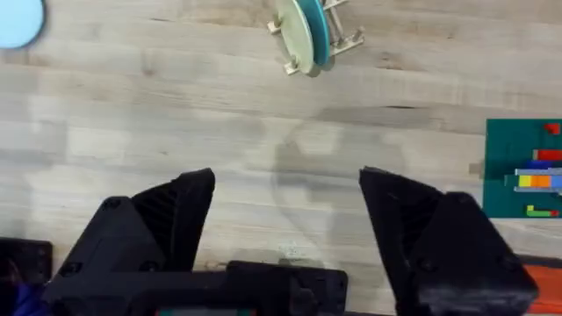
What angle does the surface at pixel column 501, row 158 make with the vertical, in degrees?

87

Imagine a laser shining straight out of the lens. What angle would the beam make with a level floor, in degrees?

85

